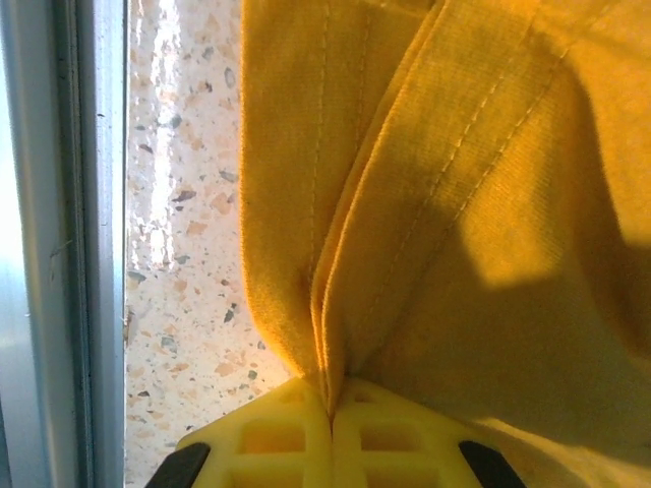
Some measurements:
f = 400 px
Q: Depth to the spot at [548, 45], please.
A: It's 6.4 cm away.
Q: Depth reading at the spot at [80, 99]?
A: Its depth is about 8.0 cm.
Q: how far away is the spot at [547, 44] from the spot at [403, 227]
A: I get 3.8 cm.
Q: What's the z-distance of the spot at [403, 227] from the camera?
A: Maybe 7.5 cm.
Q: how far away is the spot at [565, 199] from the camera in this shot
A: The spot at [565, 199] sits about 7.2 cm away.
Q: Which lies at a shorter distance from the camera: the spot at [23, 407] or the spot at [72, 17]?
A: That's the spot at [72, 17].
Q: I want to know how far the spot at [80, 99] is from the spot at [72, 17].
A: Approximately 1.4 cm.
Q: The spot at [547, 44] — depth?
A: The spot at [547, 44] sits about 6.4 cm away.
